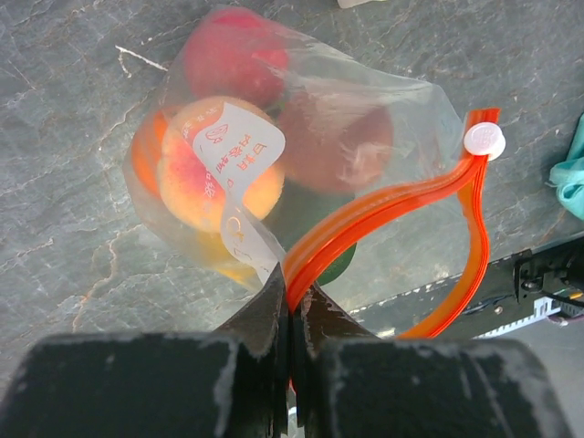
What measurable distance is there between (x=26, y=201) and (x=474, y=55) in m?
0.456

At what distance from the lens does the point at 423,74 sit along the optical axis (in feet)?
1.187

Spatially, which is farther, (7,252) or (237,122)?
(7,252)

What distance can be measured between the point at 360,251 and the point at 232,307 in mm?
160

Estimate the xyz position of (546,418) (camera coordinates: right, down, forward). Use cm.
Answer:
(2.0, 1.6, 2.9)

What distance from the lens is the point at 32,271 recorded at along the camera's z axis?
33.4 centimetres

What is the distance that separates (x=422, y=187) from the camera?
0.423ft

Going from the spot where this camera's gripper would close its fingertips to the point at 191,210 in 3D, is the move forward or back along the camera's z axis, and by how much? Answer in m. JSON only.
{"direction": "forward", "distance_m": 0.051}

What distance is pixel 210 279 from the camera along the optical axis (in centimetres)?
38.0

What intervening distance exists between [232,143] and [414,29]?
0.258 m

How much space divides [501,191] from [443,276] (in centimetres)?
12.6

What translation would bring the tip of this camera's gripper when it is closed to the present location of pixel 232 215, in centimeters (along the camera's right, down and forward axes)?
(-3.2, -2.1, 3.9)

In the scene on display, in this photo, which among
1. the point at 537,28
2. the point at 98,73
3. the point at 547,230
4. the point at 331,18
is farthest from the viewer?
the point at 547,230

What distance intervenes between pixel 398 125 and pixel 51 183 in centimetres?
33.8

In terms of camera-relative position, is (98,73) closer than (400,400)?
No

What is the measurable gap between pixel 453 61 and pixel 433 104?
45 mm

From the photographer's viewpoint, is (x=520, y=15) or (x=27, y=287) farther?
(x=520, y=15)

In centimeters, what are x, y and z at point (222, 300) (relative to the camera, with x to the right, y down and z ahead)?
(-8.3, 9.1, 39.2)

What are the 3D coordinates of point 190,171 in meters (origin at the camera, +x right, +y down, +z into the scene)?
(-0.059, -0.026, 0.197)

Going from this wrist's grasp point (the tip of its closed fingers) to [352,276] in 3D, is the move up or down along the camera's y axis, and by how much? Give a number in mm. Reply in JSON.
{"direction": "down", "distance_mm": 49}

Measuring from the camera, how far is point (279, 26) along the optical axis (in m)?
0.314

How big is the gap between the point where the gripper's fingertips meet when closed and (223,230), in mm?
62

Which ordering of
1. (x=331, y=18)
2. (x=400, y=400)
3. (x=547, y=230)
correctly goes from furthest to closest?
(x=547, y=230) → (x=331, y=18) → (x=400, y=400)

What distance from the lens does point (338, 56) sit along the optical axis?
13.18 inches

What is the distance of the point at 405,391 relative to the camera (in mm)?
30

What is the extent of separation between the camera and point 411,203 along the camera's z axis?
0.124 metres

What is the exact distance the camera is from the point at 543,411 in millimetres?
29
